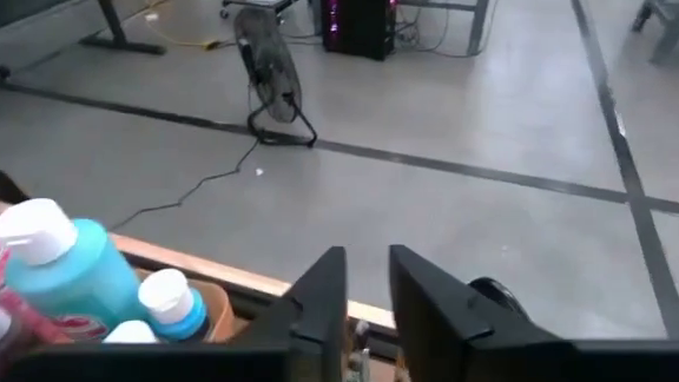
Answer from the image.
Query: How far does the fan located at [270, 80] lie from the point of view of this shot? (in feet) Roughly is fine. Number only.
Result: 6
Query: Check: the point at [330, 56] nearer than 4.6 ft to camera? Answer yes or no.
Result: no
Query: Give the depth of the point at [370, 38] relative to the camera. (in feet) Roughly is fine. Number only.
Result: 8
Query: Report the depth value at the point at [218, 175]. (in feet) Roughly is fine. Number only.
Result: 6
